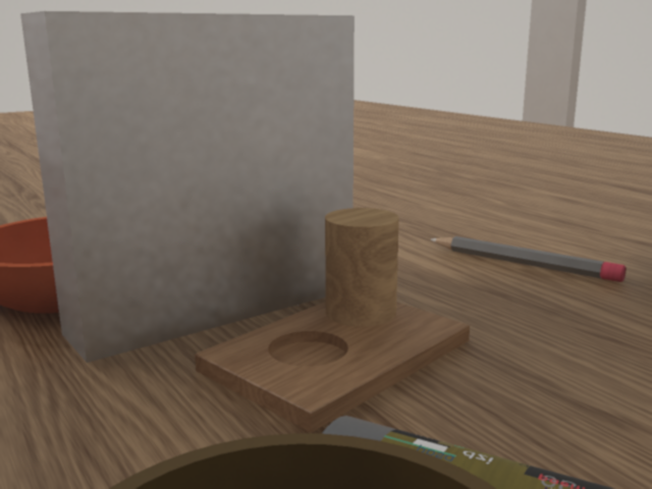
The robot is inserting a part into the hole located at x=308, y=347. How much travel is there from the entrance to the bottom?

6 millimeters

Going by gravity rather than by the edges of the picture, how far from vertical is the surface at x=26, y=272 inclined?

0 deg

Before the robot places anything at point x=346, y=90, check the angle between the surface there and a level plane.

90 deg

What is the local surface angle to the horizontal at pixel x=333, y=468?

89 deg

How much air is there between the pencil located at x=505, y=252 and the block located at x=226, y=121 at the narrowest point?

97 millimeters

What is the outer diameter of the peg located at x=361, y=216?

36 millimeters

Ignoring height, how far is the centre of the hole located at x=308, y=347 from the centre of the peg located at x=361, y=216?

49 millimeters

